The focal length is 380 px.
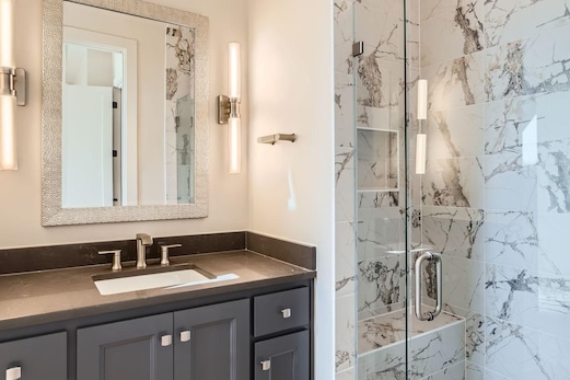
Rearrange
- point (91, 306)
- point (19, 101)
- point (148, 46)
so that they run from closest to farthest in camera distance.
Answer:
point (91, 306), point (19, 101), point (148, 46)

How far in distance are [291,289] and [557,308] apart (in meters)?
1.39

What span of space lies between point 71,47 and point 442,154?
187 cm

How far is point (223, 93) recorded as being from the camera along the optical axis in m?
2.15

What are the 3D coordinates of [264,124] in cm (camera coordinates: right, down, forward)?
(-11, -36, 207)

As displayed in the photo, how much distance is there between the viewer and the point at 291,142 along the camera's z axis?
1871 mm

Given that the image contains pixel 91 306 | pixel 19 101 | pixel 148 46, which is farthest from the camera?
pixel 148 46

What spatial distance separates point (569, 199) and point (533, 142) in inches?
13.0

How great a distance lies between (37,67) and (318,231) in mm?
1439

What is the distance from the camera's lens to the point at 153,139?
6.32 ft

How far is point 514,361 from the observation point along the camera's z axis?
2.13 metres

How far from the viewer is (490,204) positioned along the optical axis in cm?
218

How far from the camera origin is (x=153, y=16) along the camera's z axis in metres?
1.92

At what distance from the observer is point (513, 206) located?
83.4 inches

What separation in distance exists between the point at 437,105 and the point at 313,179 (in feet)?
2.57

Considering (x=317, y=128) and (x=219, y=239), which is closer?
(x=317, y=128)

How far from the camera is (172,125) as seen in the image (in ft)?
6.50

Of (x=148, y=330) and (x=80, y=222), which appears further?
(x=80, y=222)

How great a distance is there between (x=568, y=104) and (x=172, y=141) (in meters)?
2.00

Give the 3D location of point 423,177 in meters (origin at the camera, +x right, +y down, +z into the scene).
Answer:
(0.68, -0.06, 1.88)

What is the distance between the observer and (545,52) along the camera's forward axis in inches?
78.0

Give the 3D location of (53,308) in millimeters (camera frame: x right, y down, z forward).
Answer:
(-737, 374, 1208)

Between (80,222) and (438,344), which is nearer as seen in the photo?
(80,222)
